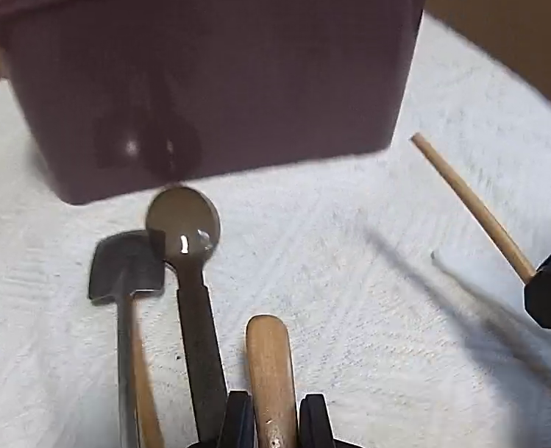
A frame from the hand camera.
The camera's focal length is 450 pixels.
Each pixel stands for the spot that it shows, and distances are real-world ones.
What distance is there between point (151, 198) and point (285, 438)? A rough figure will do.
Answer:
About 13 cm.
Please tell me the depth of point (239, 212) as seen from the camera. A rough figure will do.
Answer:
About 20 cm.
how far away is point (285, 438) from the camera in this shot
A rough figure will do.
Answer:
About 11 cm.
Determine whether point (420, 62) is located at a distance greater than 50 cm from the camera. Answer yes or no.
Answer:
No.
